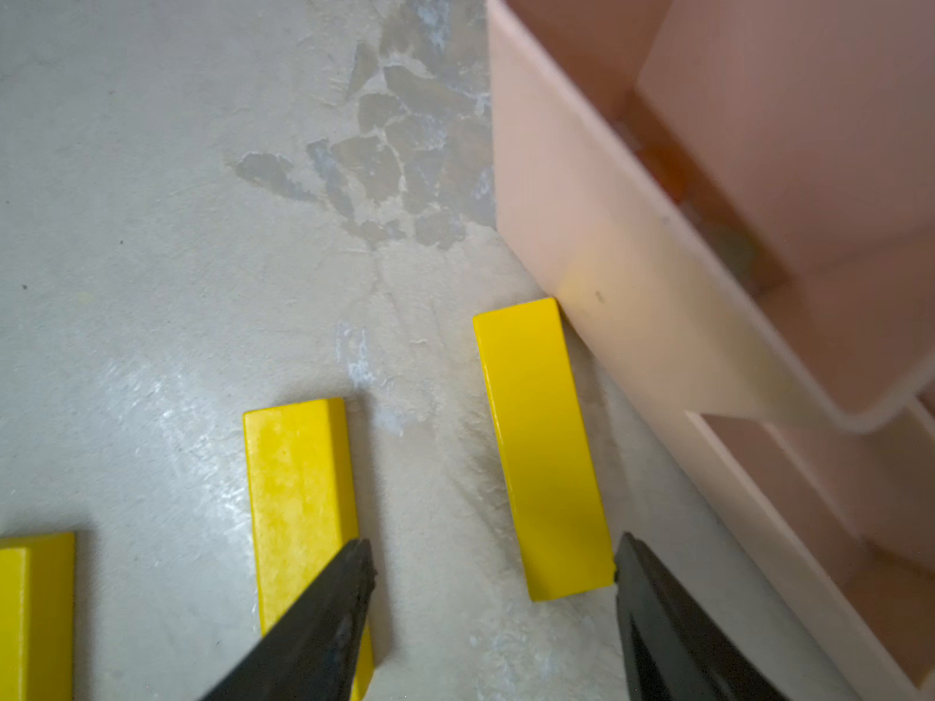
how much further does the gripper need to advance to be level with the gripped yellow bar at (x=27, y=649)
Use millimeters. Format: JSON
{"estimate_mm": 9}
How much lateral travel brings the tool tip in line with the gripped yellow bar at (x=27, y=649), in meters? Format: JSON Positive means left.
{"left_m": 0.152}
